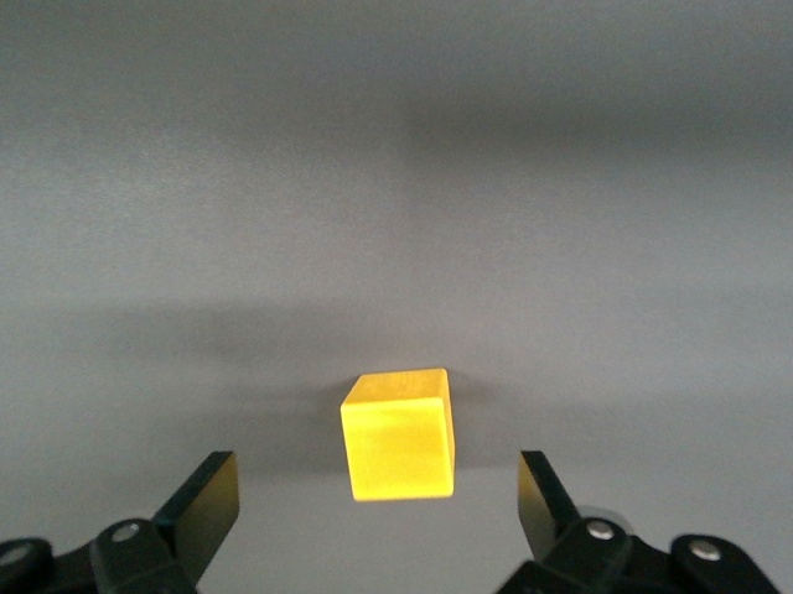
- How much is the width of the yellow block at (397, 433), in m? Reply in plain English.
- The physical width of the yellow block at (397, 433) comes out to 0.050 m.
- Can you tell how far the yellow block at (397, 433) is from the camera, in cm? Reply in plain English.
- Measured from the camera, the yellow block at (397, 433) is 21.8 cm away.
